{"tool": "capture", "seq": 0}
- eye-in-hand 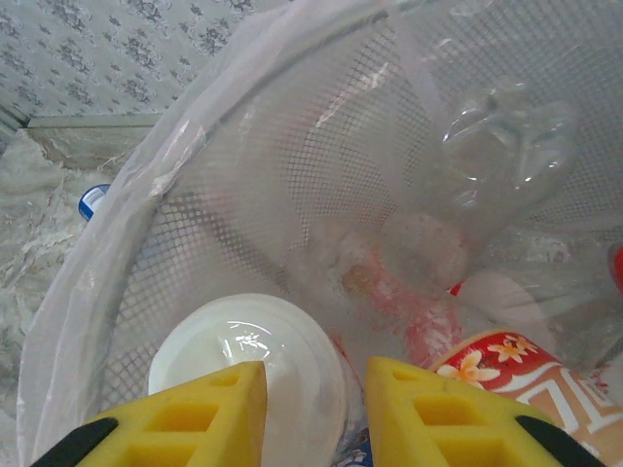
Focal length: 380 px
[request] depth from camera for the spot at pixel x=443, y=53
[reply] 15.9 cm, roughly.
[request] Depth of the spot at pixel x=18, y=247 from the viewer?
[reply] About 54.7 cm from the camera.
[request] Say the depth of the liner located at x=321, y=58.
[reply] 14.5 cm.
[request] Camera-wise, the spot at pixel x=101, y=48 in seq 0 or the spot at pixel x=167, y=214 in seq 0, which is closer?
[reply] It looks like the spot at pixel x=167, y=214 in seq 0 is nearer.
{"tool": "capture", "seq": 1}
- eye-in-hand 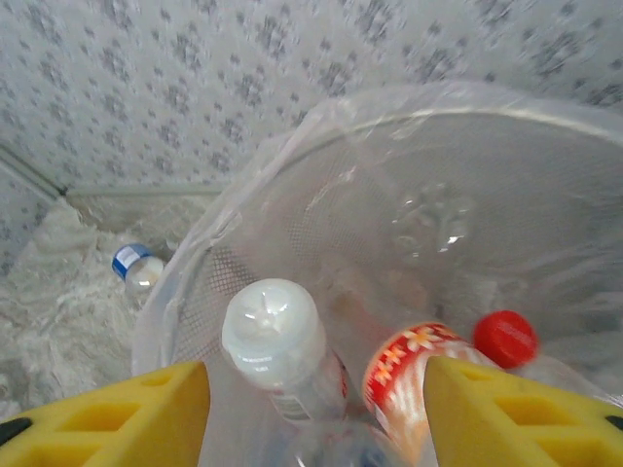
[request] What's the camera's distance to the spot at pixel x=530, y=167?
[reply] About 22.1 cm.
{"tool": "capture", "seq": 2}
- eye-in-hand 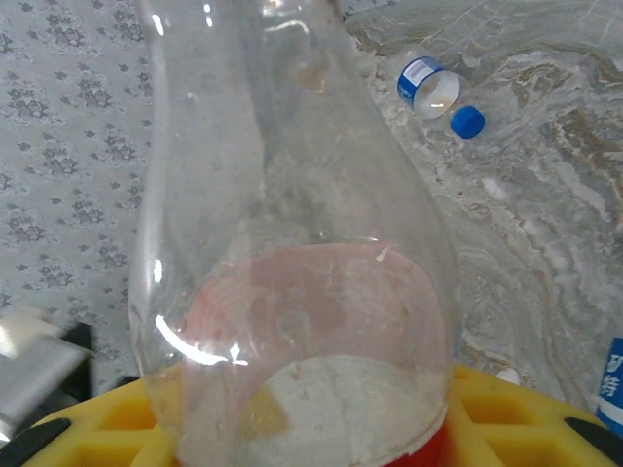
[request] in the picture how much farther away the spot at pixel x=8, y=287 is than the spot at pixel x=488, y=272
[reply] It's 22.9 cm farther away.
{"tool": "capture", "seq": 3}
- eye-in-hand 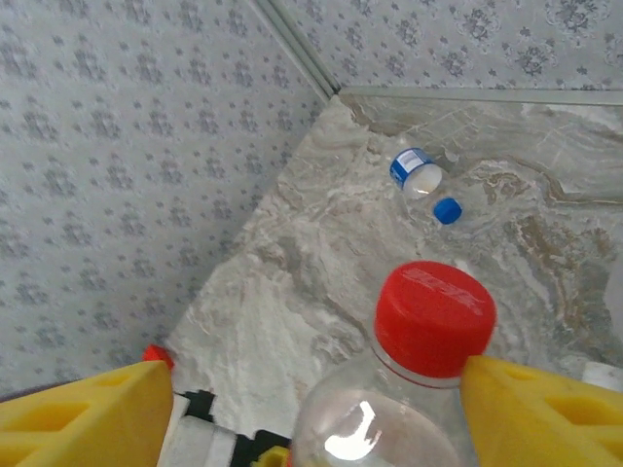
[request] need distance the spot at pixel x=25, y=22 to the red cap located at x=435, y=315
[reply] It comes to 66.4 cm.
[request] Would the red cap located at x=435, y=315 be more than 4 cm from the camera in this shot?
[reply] Yes.
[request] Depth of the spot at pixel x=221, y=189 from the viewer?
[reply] The depth is 76.4 cm.
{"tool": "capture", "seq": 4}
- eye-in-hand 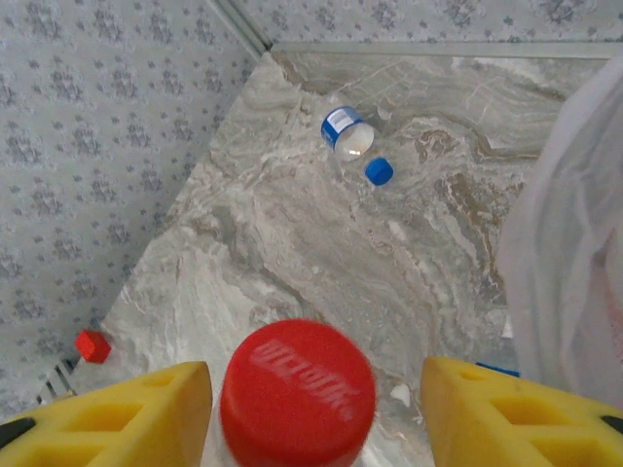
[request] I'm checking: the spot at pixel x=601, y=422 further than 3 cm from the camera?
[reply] Yes.
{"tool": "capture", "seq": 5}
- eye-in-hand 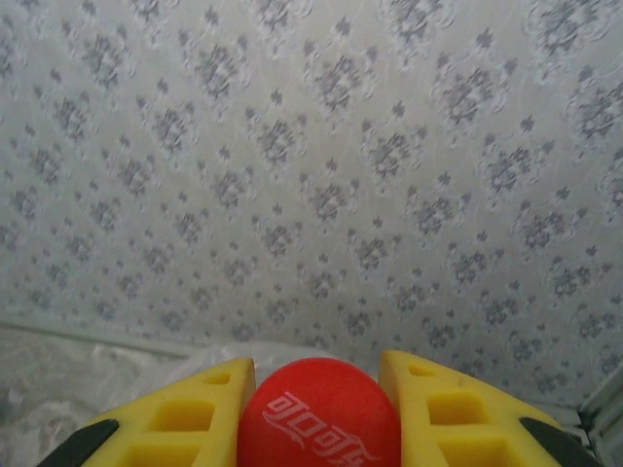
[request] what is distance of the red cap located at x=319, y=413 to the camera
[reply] Its depth is about 6.8 cm.
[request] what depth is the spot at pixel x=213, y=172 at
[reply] Looks like 42.6 cm.
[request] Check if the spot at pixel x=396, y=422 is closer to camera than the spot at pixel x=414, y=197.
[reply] Yes.
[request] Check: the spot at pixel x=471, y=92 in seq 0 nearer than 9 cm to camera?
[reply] No.
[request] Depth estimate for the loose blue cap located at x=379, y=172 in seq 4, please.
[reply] 44.8 cm.
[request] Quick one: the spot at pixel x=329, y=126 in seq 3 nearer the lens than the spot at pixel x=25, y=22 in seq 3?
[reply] No.
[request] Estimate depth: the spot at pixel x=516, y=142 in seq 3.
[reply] It's about 49.6 cm away.
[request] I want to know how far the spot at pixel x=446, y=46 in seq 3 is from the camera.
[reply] I'd estimate 56.4 cm.
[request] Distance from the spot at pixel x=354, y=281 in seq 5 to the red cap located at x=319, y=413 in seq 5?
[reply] Roughly 42.8 cm in a straight line.
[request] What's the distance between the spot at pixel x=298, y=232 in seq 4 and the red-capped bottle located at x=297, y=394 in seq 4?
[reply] Around 46.0 cm.
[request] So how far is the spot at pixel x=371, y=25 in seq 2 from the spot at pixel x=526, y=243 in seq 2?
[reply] It comes to 47.7 cm.
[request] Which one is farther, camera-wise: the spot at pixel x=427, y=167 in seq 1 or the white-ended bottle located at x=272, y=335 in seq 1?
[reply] The farther one is the spot at pixel x=427, y=167 in seq 1.
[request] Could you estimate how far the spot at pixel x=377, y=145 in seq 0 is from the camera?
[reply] 19.3 cm, roughly.
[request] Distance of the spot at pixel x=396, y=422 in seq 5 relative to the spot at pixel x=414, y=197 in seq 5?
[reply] ~35.6 cm
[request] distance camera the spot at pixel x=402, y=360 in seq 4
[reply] Approximately 38.9 cm.
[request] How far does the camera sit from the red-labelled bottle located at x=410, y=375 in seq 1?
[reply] It's about 17.1 cm away.
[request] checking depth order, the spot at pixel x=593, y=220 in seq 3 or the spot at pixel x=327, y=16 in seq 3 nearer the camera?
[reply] Pretty sure it's the spot at pixel x=593, y=220 in seq 3.
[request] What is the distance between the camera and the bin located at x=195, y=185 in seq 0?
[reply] Maybe 13.6 cm.
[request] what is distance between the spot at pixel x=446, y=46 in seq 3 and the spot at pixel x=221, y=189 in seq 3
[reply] I'd say 47.2 cm.
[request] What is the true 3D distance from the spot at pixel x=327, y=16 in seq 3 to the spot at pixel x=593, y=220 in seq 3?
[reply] Best guess: 52.4 cm.
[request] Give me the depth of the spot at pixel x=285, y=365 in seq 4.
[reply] Approximately 6.9 cm.
